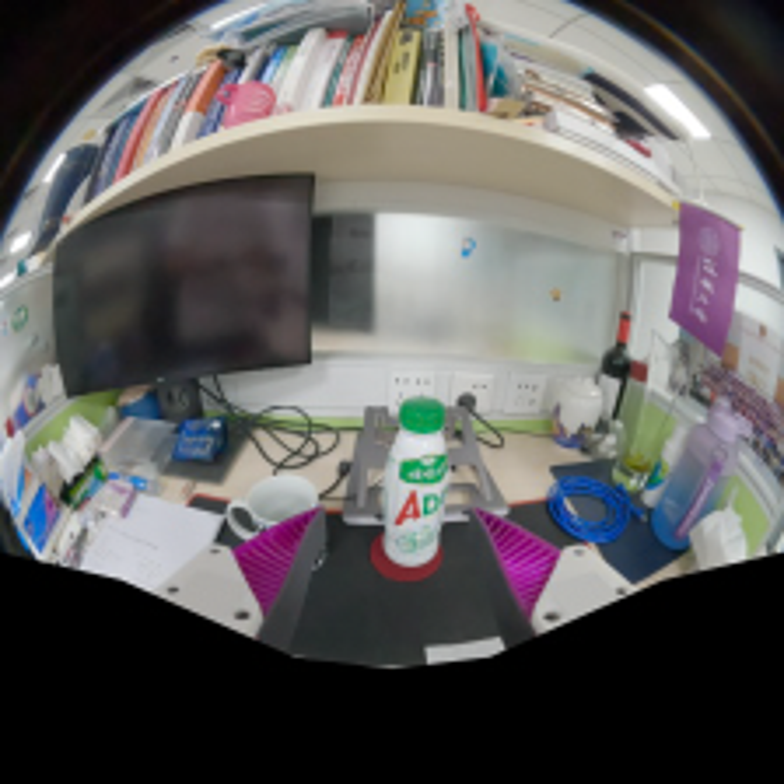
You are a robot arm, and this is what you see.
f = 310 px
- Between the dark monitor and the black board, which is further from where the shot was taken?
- the dark monitor
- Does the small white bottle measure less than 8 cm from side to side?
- yep
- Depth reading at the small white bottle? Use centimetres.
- 26.4 cm
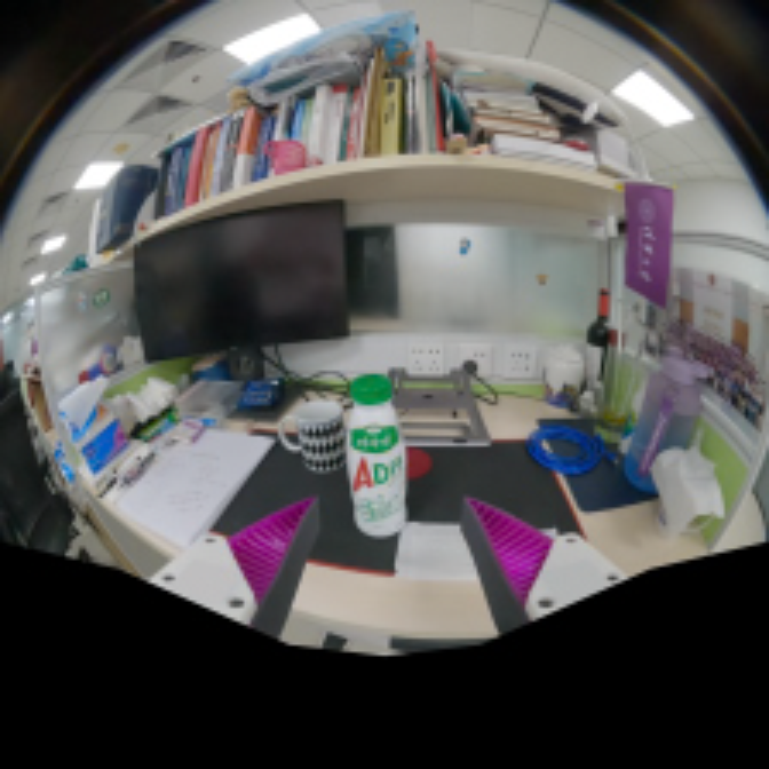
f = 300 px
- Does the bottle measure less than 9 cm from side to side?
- yep
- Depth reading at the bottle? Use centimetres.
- 29.4 cm
